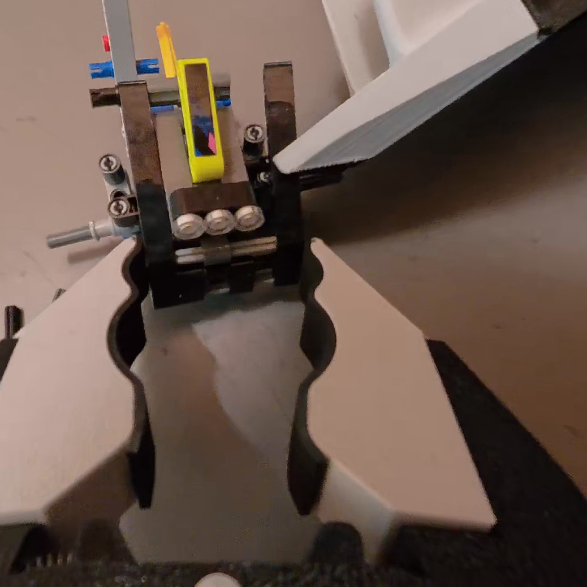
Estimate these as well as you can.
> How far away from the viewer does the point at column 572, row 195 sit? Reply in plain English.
The range from the camera to the point at column 572, row 195 is 18.7 cm.
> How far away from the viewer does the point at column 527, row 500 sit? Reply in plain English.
The range from the camera to the point at column 527, row 500 is 7.1 cm.
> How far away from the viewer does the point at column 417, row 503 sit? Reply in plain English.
The range from the camera to the point at column 417, row 503 is 6.8 cm.
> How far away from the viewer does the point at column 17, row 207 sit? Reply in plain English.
The range from the camera to the point at column 17, row 207 is 15.4 cm.
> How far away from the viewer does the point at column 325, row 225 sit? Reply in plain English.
The range from the camera to the point at column 325, row 225 is 17.0 cm.
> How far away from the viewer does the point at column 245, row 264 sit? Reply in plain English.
The range from the camera to the point at column 245, row 264 is 13.4 cm.
